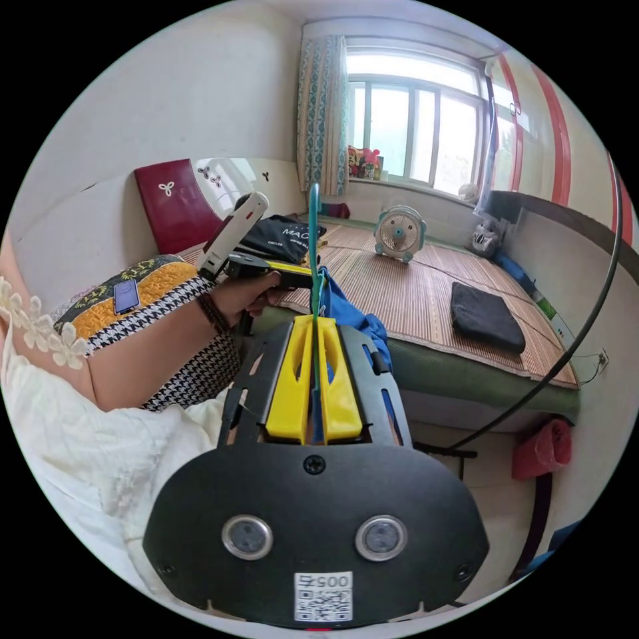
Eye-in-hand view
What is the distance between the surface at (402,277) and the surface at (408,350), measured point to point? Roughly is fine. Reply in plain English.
distance from the surface at (402,277) to the surface at (408,350) is roughly 21 inches

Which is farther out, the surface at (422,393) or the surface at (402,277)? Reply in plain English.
Ranking the surface at (422,393) and the surface at (402,277) by depth, the farther comes out as the surface at (402,277).

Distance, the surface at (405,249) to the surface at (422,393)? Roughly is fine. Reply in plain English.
The actual distance between the surface at (405,249) and the surface at (422,393) is close to 37 inches.

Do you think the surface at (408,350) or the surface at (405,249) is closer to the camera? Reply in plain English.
Of the surface at (405,249) and the surface at (408,350), the one nearer the lens is the surface at (408,350).

